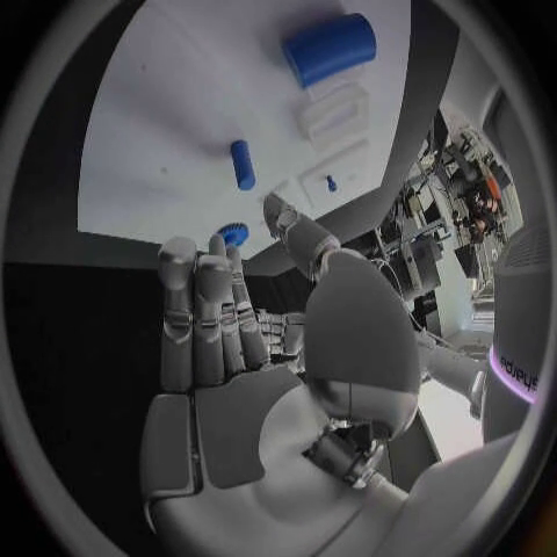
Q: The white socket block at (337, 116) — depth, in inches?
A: 5.0
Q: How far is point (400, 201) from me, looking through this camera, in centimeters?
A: 94.9
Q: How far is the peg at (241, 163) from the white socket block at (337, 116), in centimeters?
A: 11.4
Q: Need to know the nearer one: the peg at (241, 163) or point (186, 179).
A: peg at (241, 163)
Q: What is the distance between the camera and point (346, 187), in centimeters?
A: 25.7
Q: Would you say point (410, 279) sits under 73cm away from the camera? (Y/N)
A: N
